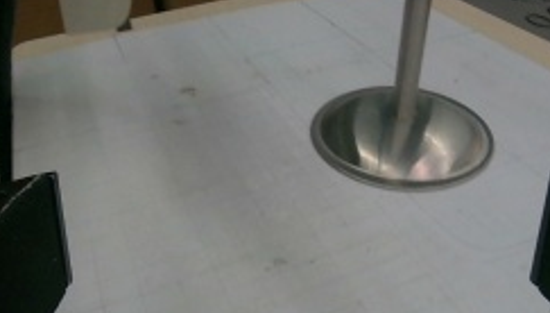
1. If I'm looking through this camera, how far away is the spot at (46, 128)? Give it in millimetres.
roughly 447 millimetres
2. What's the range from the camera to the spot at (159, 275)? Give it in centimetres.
roughly 30.8 centimetres
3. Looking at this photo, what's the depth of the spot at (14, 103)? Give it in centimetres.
roughly 48.7 centimetres
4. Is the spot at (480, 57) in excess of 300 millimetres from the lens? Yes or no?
yes
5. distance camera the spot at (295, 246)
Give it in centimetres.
roughly 32.5 centimetres
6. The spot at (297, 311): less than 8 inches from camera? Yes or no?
no
